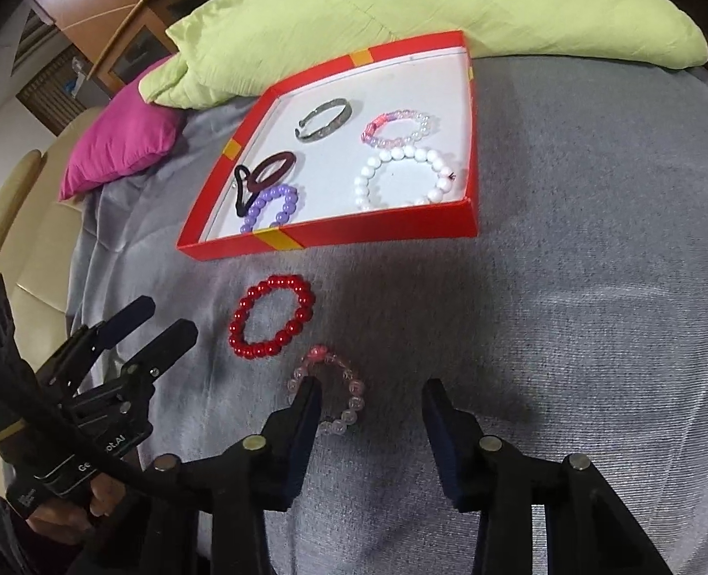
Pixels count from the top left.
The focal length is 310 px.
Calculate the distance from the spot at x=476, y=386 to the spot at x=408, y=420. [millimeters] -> 36 millimeters or so.
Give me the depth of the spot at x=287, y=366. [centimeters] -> I'd say 17.4 centimeters.
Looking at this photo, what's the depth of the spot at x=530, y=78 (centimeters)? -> It's roughly 20.2 centimeters from the lens.
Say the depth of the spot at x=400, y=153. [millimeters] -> Close to 199 millimeters.
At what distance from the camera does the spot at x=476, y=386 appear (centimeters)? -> Approximately 12.5 centimeters.
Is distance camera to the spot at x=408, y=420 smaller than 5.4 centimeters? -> no
